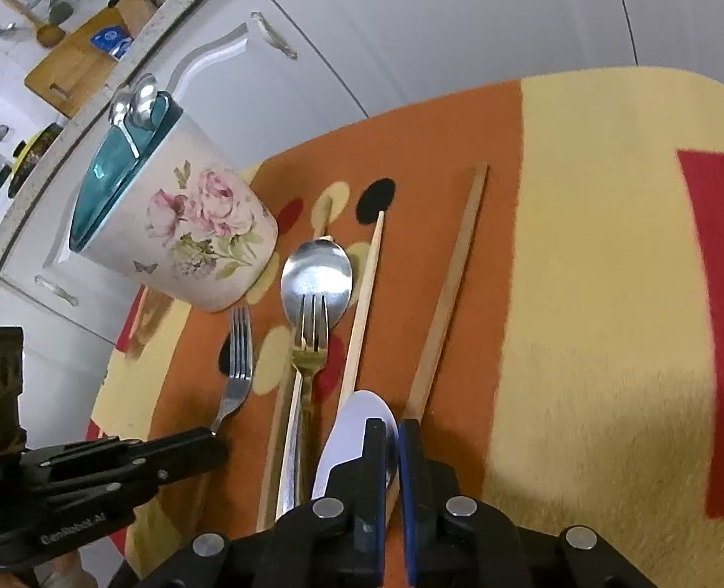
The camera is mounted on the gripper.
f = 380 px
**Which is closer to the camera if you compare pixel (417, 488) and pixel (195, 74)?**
pixel (417, 488)

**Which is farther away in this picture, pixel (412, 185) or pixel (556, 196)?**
pixel (412, 185)

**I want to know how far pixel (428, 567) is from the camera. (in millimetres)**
61

